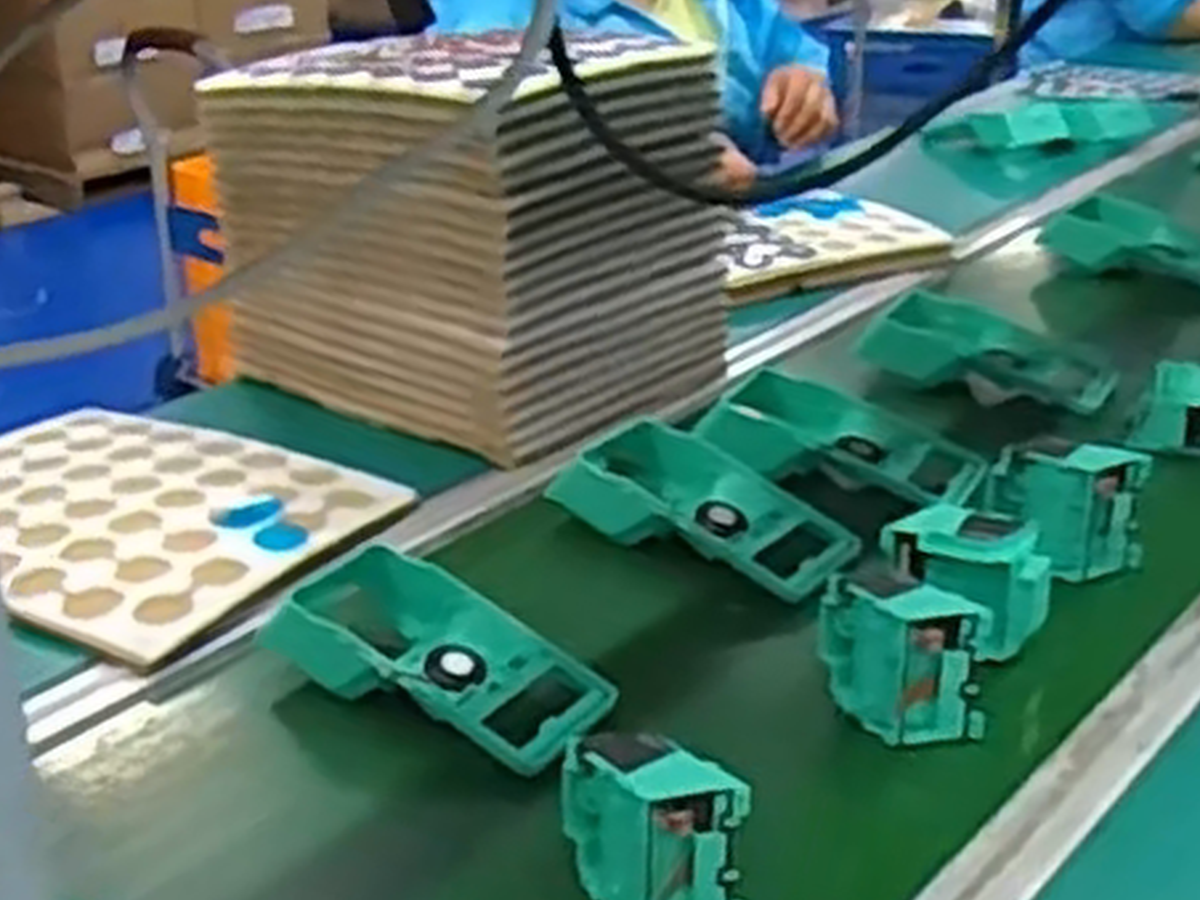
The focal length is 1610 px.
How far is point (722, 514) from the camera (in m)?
0.965
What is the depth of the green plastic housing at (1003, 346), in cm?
119.5
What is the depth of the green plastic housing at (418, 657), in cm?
84.5
